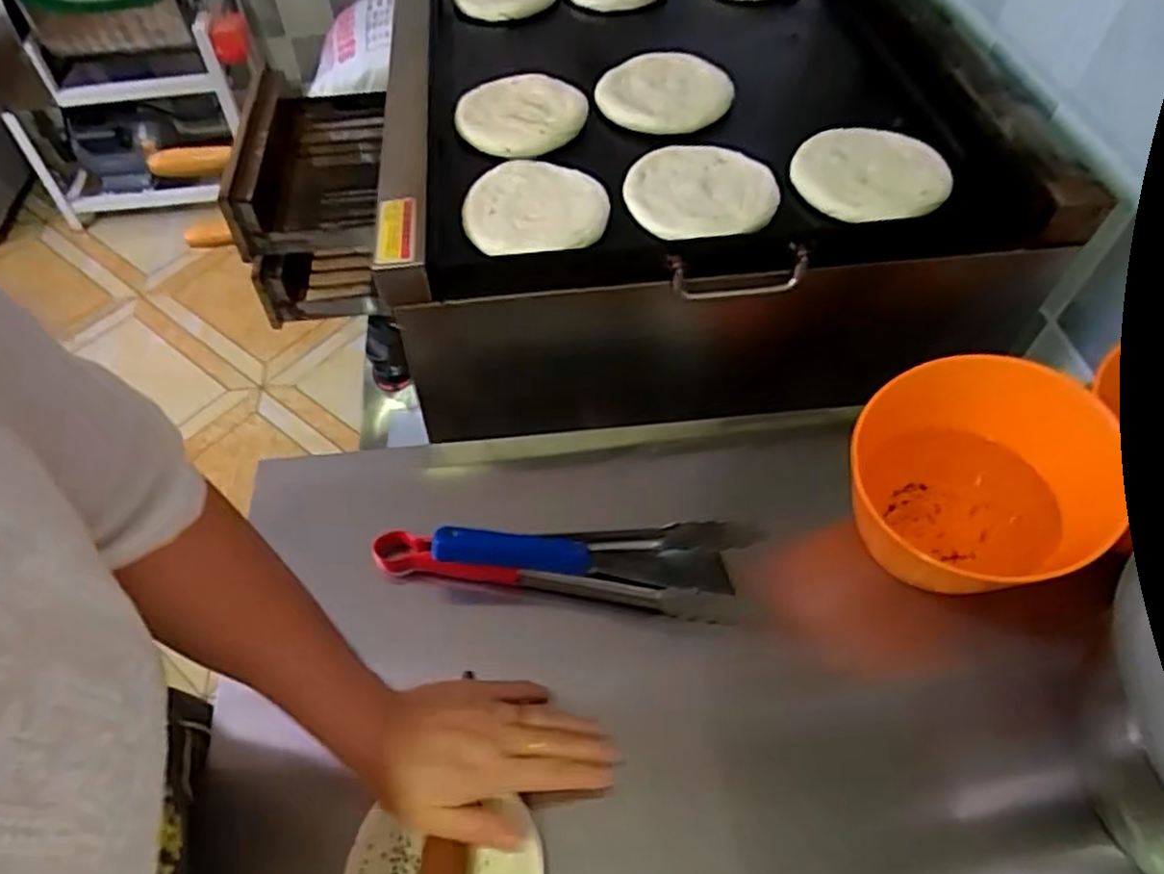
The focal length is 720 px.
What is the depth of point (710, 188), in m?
0.64
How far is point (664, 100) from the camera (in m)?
0.72
